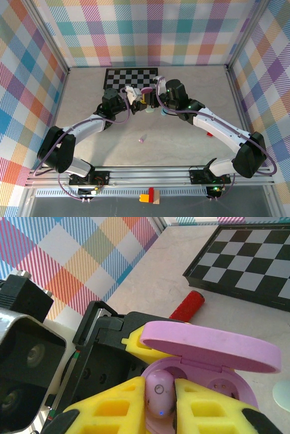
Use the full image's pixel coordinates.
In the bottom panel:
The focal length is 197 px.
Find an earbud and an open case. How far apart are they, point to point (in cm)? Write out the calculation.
Earbud: pixel (160, 394), depth: about 8.1 cm
Open case: pixel (209, 347), depth: about 7.0 cm
Gap in the image plane: about 2.8 cm
Depth gap = 8.1 - 7.0 = 1.1 cm
Total distance = sqrt(gap in the image plane^2 + depth gap^2) = sqrt(2.8^2 + 1.1^2) = 3.0 cm
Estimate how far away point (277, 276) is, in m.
0.35
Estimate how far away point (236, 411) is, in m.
0.06
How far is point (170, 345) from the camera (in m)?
0.08
